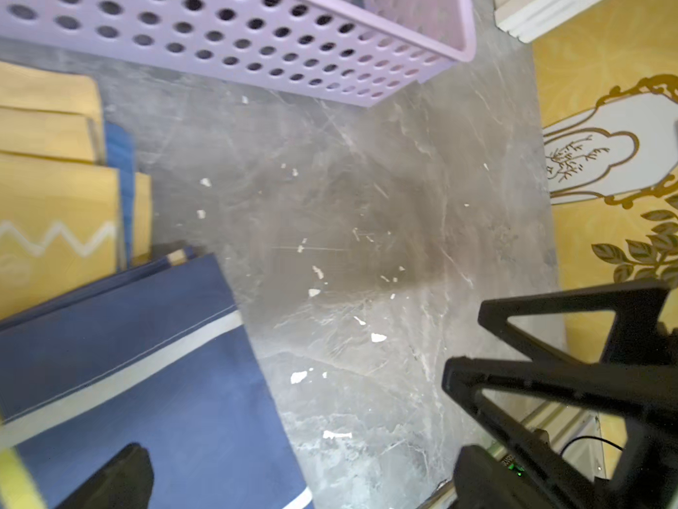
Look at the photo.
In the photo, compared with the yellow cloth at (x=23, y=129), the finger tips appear lower.
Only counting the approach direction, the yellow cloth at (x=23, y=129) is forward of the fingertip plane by 9 cm.
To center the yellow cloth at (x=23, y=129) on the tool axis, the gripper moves 12 cm to the left and 8 cm up.
